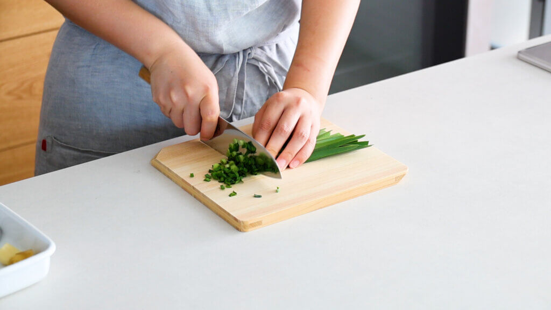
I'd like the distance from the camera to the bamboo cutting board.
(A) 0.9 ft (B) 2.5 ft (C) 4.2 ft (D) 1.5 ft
(C) 4.2 ft
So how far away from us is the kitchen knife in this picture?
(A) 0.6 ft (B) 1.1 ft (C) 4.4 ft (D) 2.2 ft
(C) 4.4 ft
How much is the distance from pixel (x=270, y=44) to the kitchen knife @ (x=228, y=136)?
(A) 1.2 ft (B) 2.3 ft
(A) 1.2 ft
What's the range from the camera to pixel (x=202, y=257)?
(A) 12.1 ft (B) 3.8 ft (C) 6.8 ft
(B) 3.8 ft
